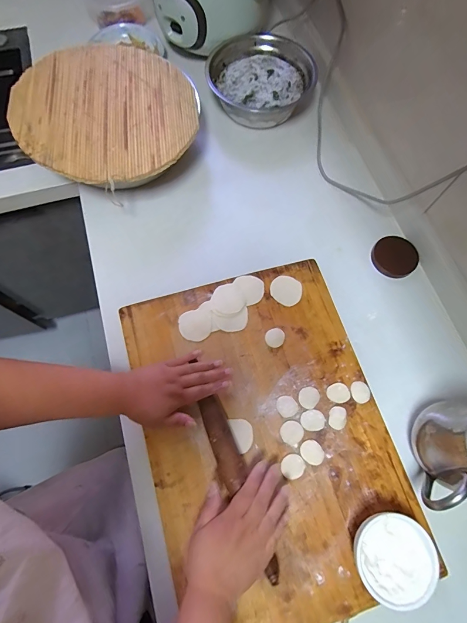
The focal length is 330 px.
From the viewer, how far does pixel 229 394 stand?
512 millimetres

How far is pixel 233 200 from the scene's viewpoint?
0.665 metres

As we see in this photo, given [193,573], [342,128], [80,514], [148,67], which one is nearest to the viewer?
[193,573]

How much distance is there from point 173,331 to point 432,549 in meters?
0.455

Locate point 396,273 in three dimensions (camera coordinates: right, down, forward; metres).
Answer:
(0.304, -0.072, 0.607)

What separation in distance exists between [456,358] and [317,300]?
25.9cm

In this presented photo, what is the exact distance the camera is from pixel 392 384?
1.827 feet

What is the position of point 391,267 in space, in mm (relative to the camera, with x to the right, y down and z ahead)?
(295, -83, 609)

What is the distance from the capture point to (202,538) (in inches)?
15.58

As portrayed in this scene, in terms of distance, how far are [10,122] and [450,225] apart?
81.5 centimetres

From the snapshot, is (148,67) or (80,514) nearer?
(80,514)

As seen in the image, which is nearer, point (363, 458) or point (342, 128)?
point (363, 458)

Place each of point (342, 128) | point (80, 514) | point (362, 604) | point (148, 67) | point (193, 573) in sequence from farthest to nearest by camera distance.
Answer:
point (342, 128)
point (148, 67)
point (80, 514)
point (362, 604)
point (193, 573)

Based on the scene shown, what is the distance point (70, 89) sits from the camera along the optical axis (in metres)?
0.609

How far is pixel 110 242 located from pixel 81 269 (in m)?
0.451

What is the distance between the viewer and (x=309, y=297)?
56.7 centimetres

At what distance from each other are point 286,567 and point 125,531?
0.330 metres

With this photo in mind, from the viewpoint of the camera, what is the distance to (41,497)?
0.561 metres

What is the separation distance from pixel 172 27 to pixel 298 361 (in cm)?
75.5

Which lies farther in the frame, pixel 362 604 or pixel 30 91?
pixel 30 91

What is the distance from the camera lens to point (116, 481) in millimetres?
692

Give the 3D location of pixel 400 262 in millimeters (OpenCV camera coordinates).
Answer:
(311, -91, 608)

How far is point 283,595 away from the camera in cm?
42.7
